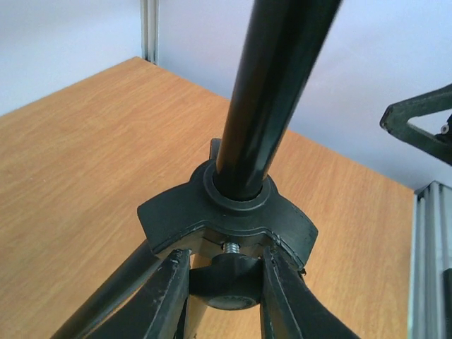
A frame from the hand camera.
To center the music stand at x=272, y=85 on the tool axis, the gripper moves 0.011 m to the right and 0.060 m up.
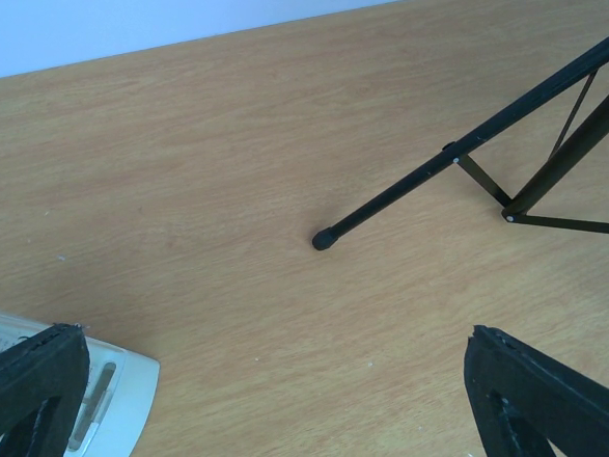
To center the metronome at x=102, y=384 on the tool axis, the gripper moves 0.123 m to the left and 0.165 m down.
